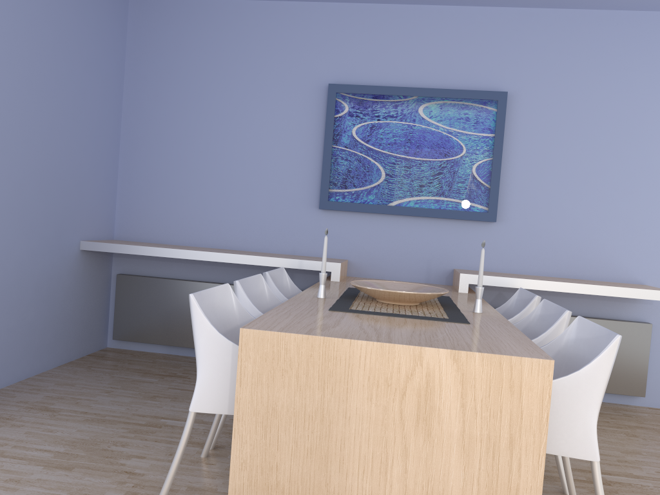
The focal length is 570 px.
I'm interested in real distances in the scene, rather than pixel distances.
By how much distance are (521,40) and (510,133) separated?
0.65m

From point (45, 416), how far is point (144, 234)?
69.2 inches

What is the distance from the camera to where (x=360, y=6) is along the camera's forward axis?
162 inches

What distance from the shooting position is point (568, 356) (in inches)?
91.0

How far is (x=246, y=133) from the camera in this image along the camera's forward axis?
14.0ft

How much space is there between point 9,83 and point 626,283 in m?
4.02

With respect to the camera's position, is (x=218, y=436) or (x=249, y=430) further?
(x=218, y=436)

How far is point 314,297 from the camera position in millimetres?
2834

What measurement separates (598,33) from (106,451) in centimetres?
395

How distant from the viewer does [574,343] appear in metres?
2.30

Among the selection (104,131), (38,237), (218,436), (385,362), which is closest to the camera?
(385,362)

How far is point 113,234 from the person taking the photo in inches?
173

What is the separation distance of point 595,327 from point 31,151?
10.3ft

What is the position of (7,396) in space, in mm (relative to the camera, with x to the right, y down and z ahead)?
(-1781, 824, 3156)

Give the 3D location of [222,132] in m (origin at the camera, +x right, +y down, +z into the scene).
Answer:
(-0.81, -0.86, 4.28)

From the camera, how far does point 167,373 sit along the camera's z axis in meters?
3.86

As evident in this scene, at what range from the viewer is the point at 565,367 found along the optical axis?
2312mm

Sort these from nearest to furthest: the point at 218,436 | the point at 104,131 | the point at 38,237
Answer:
the point at 218,436 → the point at 38,237 → the point at 104,131

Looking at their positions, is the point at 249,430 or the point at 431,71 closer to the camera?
the point at 249,430

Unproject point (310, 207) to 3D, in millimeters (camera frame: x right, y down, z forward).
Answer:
(-145, -297, 4217)

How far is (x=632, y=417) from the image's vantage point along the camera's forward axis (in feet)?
12.1

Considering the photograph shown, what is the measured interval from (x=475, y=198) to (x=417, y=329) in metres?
2.08

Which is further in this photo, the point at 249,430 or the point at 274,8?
the point at 274,8
